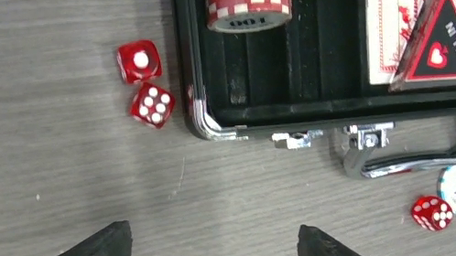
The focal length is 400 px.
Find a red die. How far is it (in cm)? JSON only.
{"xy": [137, 56], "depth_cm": 18.3}
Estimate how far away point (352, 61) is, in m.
0.21
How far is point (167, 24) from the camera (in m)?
0.20
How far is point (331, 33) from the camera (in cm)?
21.1
